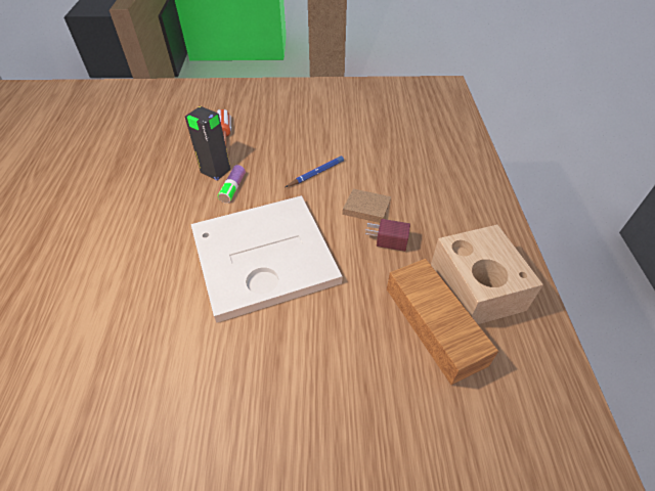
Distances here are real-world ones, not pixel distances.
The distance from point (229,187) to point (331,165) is 17.4 cm.
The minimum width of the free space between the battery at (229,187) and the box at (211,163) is 1.1 cm.
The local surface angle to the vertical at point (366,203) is 78 degrees.
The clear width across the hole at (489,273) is 4.3 cm.
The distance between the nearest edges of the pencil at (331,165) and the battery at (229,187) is 7.2 cm.
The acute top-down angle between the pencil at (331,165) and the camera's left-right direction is 38 degrees.
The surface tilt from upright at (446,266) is 0 degrees.
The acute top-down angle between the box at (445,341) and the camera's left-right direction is 65 degrees.
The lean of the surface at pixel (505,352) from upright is 90 degrees.
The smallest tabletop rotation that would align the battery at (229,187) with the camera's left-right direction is 77 degrees.
